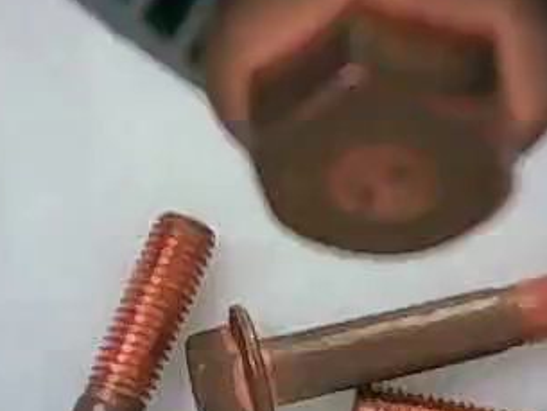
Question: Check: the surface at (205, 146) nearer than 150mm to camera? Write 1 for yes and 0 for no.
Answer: 0

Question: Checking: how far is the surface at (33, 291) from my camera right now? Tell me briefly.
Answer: Somewhere near 262mm.

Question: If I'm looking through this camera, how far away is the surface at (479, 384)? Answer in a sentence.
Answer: The depth is 254mm.

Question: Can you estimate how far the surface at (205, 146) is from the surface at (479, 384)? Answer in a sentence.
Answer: It comes to 113mm.

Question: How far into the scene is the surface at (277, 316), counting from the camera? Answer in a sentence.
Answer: It's roughly 262mm from the lens.

